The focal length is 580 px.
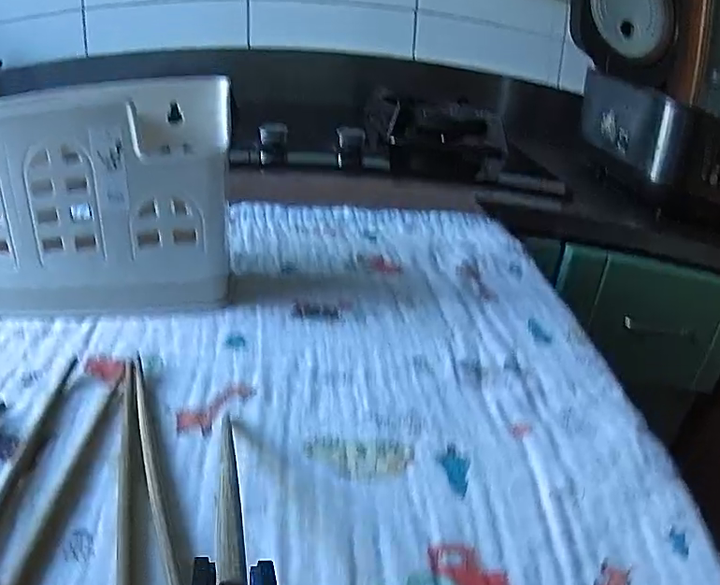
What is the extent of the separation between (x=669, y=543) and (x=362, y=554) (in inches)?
6.27

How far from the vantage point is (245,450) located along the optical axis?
0.832ft

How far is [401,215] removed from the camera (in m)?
0.560

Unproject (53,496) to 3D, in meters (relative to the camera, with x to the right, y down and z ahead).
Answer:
(-0.128, 0.083, 0.206)

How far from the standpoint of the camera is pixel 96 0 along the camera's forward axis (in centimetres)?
98.0

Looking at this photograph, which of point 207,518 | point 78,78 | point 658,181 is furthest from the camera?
point 78,78

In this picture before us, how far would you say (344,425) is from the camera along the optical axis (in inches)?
10.96

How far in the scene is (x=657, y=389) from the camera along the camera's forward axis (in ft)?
2.892

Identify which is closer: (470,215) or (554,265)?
(470,215)

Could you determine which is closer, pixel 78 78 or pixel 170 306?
pixel 170 306

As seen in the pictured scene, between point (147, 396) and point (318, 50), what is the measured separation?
979 mm

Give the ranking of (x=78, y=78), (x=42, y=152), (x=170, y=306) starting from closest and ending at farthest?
(x=42, y=152)
(x=170, y=306)
(x=78, y=78)

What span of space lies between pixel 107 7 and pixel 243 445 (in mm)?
1080

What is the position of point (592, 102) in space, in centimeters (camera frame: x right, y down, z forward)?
(42.6, -35.7, 94.3)

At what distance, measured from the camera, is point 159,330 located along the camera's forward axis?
33.8 centimetres

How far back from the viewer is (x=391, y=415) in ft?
0.952

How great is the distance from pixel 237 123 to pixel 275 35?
0.934 feet

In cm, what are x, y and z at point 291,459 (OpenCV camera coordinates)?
(-3.1, 7.5, 25.2)

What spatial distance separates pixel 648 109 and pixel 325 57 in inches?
23.88

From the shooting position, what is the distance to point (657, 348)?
0.823 meters

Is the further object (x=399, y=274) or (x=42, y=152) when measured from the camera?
(x=399, y=274)

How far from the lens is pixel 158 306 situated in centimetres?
35.3

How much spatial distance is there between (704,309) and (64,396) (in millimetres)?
884
